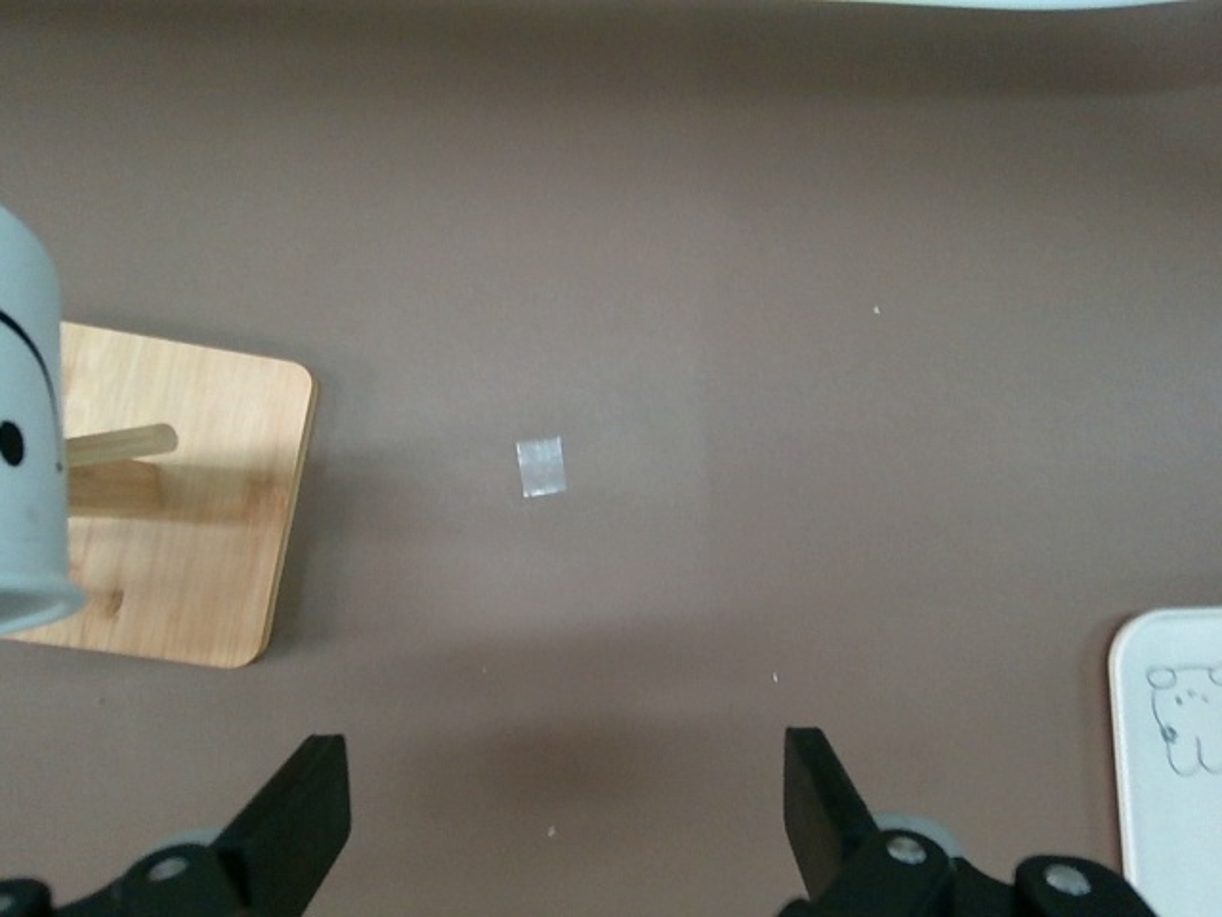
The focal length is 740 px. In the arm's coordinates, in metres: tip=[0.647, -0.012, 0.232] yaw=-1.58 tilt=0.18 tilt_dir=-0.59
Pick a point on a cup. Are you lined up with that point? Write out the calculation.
Cup: at (23, 440)
Spot straight below the gripper: (555, 611)
Error right in the image ≈ -0.110 m
Error up in the image ≈ 0.068 m
Image right, in the arm's axes = (cos(yaw), sin(yaw)) = (cos(-1.58), sin(-1.58)) = (-0.009, -1.000)
Image up, in the arm's axes = (-sin(yaw), cos(yaw)) = (1.000, -0.009)
Move = error right × image right + error up × image up = -0.110 × (-0.009, -1.000) + 0.068 × (1.000, -0.009) = (0.069, 0.109) m
Goal = tip + move = (0.647, -0.012) + (0.069, 0.109) = (0.716, 0.097) m
Distance to move = √(0.069² + 0.109²) = 0.129 m
Lined up (within 0.02 m)? 0.129 ≥ 0.02, so no
